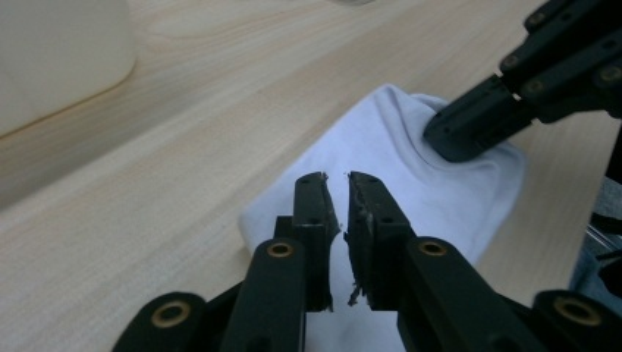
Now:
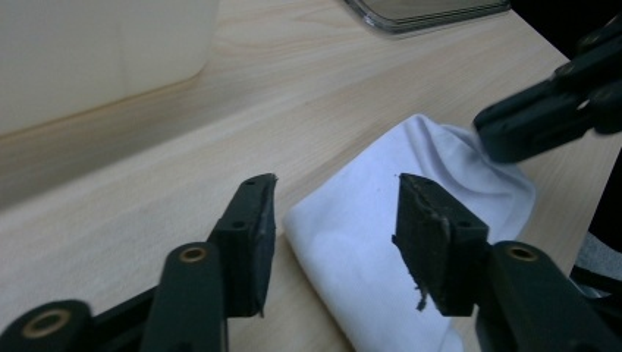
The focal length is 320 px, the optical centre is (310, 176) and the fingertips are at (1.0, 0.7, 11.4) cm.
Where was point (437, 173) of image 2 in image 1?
[413, 151]
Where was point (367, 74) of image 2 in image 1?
[328, 47]
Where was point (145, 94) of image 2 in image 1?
[66, 111]
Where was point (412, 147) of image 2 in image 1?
[384, 122]
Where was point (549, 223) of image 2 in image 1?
[555, 184]
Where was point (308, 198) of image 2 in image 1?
[261, 197]
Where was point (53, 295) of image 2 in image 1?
out of view
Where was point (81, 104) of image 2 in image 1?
out of view
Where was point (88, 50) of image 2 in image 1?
out of view
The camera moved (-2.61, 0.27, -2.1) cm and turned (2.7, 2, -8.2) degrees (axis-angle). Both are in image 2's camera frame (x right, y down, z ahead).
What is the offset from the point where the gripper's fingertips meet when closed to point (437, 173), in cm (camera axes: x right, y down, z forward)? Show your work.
Match in image 1: (413, 151)
Lens distortion: small
With the camera's turn undone = (413, 151) rotated by (-2.7, -2, 8.2) degrees = (402, 180)
Disparity in x = 402 - 437 = -35 px
Pixels from centre = 402 - 310 = 92 px
Depth = (focal length * move right - pixels from centre * move ahead) / disparity = (320 * (-2.61) - 92 * (-2.1)) / (-35) = (-835.2 - (-193.2)) / (-35) = -642 / (-35) = 18.3 cm
Right of the camera = (x - centre x) * depth / focal length = (437 - 310) * 18.3 / 320 = 7.3 cm
Down from the camera = (y - centre y) * depth / focal length = (173 - 176) * 18.3 / 320 = -0.2 cm
Offset = (right, down, depth) - fingertips = (7.3, -0.2, 18.3) - (1.0, 0.7, 11.4) = (6.3, -0.9, 6.9) cm
Between the fingers? no
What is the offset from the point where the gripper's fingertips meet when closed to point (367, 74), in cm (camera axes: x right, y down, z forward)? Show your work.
Match in image 1: (328, 47)
Lens distortion: small
With the camera's turn undone = (328, 47) rotated by (-2.7, -2, 8.2) degrees = (333, 67)
Disparity in x = 333 - 367 = -34 px
Pixels from centre = 333 - 310 = 23 px
Depth = (focal length * move right - pixels from centre * move ahead) / disparity = (320 * (-2.61) - 23 * (-2.1)) / (-34) = (-835.2 - (-48.3)) / (-34) = -786.9 / (-34) = 23.1 cm
Right of the camera = (x - centre x) * depth / focal length = (367 - 310) * 23.1 / 320 = 4.1 cm
Down from the camera = (y - centre y) * depth / focal length = (74 - 176) * 23.1 / 320 = -7.4 cm
Offset = (right, down, depth) - fingertips = (4.1, -7.4, 23.1) - (1.0, 0.7, 11.4) = (3.1, -8.1, 11.7) cm
Between the fingers? no
